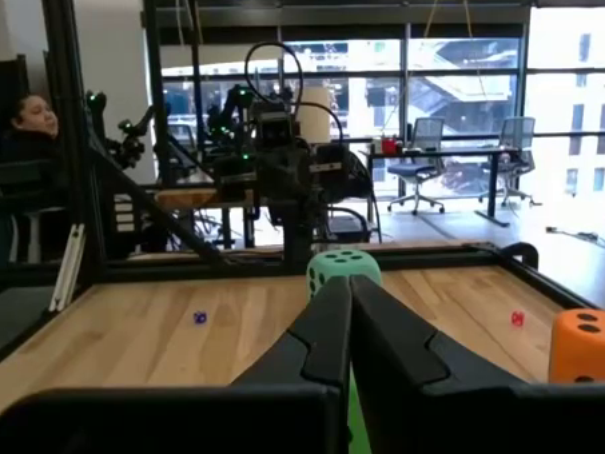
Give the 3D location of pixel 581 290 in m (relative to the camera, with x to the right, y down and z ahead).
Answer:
(1.819, 0.413, 2.769)

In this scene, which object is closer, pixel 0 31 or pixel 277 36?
pixel 0 31

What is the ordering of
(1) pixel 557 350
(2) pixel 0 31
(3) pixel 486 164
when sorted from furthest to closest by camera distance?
(3) pixel 486 164 → (2) pixel 0 31 → (1) pixel 557 350

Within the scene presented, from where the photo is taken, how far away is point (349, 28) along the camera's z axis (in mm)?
4483

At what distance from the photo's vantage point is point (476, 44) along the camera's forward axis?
4520mm

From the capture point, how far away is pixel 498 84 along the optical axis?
4.599 metres

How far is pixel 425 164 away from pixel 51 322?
439.6 cm

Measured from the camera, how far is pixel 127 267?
2.640 feet

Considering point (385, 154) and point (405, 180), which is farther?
point (405, 180)

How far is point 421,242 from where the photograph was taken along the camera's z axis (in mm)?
930

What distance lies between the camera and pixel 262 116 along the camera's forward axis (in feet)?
2.058

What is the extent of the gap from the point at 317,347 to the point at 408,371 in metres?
0.015

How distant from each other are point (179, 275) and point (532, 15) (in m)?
5.046

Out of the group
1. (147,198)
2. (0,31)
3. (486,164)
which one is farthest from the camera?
(486,164)

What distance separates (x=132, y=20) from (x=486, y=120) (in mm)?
3608

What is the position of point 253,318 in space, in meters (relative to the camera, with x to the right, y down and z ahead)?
(-0.068, 0.127, 0.609)

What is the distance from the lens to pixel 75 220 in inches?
29.24

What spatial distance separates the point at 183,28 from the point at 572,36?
159.27 inches

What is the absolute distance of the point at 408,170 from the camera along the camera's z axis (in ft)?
15.067

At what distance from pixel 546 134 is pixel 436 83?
1.342m

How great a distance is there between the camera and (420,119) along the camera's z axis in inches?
178.63

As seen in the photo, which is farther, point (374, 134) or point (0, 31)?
point (374, 134)

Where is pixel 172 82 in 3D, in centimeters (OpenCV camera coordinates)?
(-130.1, -145.9, 441.0)
